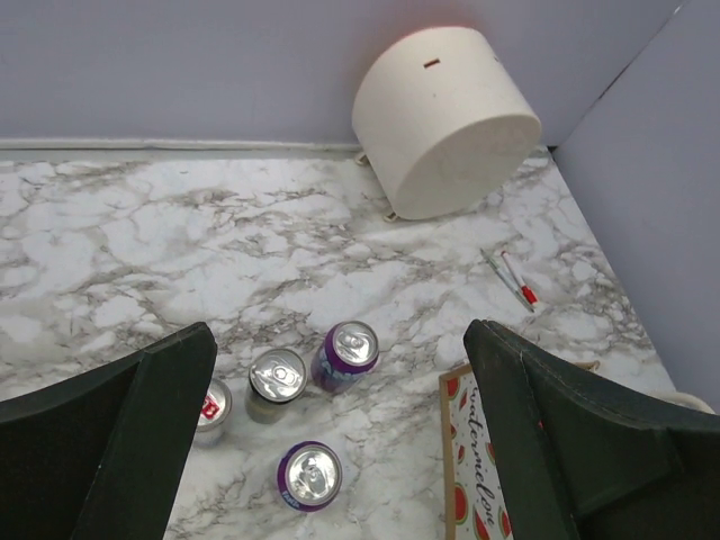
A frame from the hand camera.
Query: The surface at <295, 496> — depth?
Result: 40.9 centimetres
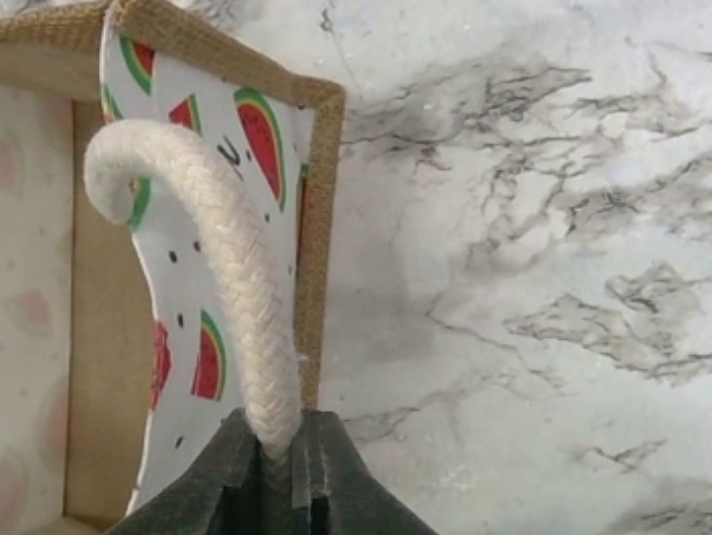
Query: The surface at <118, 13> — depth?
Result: 20.0 centimetres
